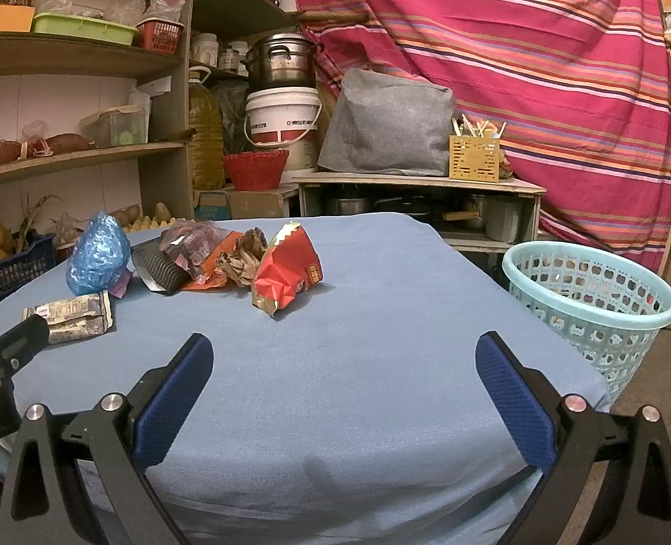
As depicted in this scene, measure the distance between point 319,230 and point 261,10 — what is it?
1.073 meters

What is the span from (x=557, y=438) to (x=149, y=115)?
1208 millimetres

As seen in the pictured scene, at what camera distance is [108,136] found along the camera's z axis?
0.660 m

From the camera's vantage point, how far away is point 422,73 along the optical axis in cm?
105.8

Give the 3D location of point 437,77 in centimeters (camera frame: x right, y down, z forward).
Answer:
(40.0, -75.4, 102.9)

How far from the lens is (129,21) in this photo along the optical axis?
55.9cm

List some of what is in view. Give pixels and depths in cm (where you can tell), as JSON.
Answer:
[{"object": "light blue basket", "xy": [594, 301]}, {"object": "low cabinet", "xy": [418, 188]}, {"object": "red wrapper", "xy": [285, 275], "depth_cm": 29.9}, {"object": "striped cloth", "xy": [521, 48], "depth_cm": 87.0}]

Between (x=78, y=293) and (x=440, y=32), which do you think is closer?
(x=78, y=293)

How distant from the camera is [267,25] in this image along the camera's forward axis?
1.101 m

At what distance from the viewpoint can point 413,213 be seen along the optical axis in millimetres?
958

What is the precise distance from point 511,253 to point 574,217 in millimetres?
1045

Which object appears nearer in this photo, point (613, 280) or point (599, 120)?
point (613, 280)

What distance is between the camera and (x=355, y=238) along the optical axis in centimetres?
52.5

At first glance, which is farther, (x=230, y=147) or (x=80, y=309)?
(x=230, y=147)

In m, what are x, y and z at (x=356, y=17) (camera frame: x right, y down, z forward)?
(0.085, -1.070, 1.024)

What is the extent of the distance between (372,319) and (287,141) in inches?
39.01

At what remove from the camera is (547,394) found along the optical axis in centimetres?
6.7

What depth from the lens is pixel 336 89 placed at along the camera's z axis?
3.965 feet
